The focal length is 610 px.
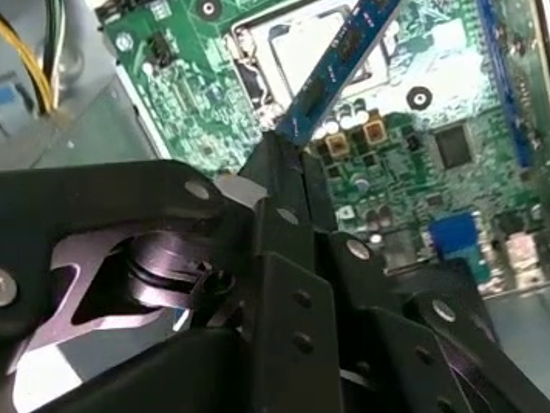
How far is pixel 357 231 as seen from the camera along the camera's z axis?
330 mm

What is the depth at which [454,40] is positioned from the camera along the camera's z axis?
278 mm

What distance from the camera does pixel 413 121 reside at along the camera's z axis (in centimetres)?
29.8

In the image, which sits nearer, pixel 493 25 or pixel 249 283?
pixel 249 283

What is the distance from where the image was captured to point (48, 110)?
289 millimetres

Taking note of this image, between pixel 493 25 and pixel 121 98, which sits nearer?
pixel 493 25

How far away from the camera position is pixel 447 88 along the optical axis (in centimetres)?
29.0

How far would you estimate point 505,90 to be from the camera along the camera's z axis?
0.281m

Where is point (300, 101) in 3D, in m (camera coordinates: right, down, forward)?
(0.008, -0.032, 0.188)

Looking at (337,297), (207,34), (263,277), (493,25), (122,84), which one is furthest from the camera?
(122,84)

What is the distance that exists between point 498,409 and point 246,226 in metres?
0.057

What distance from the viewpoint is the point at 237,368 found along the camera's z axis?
8.3 centimetres

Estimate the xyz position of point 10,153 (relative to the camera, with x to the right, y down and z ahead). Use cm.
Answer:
(-11.0, -2.2, 24.8)

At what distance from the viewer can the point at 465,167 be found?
30.9 cm

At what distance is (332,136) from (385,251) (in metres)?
0.073

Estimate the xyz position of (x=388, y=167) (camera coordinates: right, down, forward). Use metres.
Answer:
(0.056, -0.019, 0.311)

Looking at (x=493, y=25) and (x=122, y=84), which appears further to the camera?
(x=122, y=84)

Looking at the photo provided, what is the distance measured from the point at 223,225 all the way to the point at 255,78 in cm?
17.9

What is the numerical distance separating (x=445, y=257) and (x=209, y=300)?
0.682 feet

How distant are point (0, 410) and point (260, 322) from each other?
3.5 centimetres

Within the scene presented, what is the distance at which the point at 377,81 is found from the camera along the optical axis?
28.5 cm

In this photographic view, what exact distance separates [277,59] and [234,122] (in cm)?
4.0

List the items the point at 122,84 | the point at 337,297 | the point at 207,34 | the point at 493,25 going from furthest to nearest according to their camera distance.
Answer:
1. the point at 122,84
2. the point at 207,34
3. the point at 493,25
4. the point at 337,297
